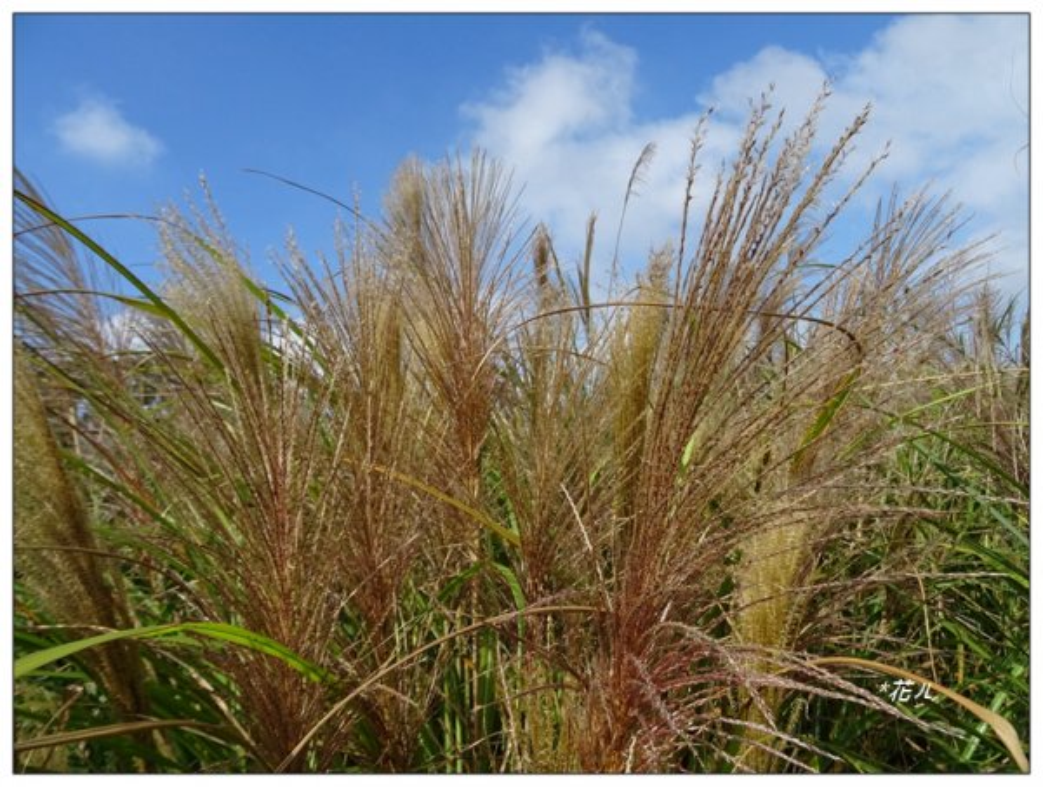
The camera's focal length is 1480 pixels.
direct distance the surface at x=385, y=539–the green grass blade at x=171, y=629:
1 foot
camera-to-green grass blade at x=171, y=629 distance:
4 feet
the surface at x=385, y=539 z-depth:
5 feet
spatial distance the surface at x=367, y=357 to the surface at x=565, y=398:
1 foot
